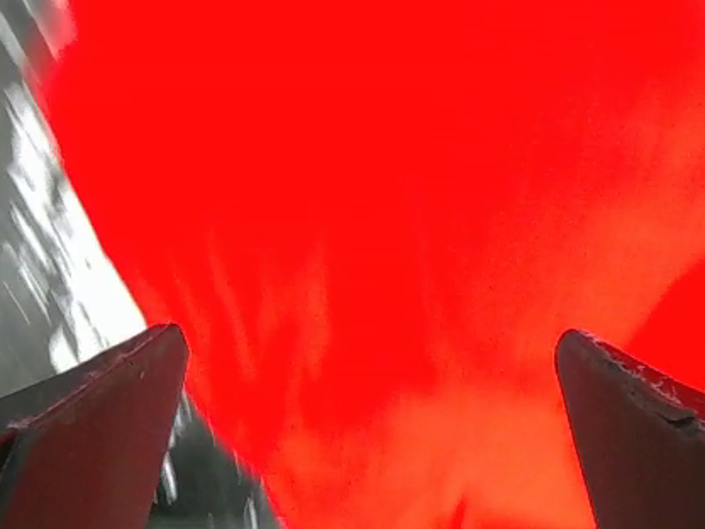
Q: In this picture, how far from the camera is the red cloth at (427, 100)?
1. 258 millimetres
2. 184 millimetres
3. 131 millimetres
A: 1.
Q: From where this photo was taken, how far away is pixel (380, 434)?
1. 1185 millimetres
2. 2341 millimetres
3. 600 millimetres
4. 304 millimetres
A: 4.
Q: Along the viewing direction, how far away is pixel (263, 497)?
1. 1118 millimetres
2. 313 millimetres
3. 591 millimetres
4. 2115 millimetres
A: 2.
Q: Give me the depth of pixel (593, 316).
1. 1103 millimetres
2. 297 millimetres
3. 572 millimetres
A: 2.
Q: Depth estimate for pixel (622, 463), please.
1. 202 millimetres
2. 111 millimetres
A: 2.
Q: Give the depth of pixel (143, 163) relative to the camera.
1. 156 millimetres
2. 257 millimetres
A: 2.
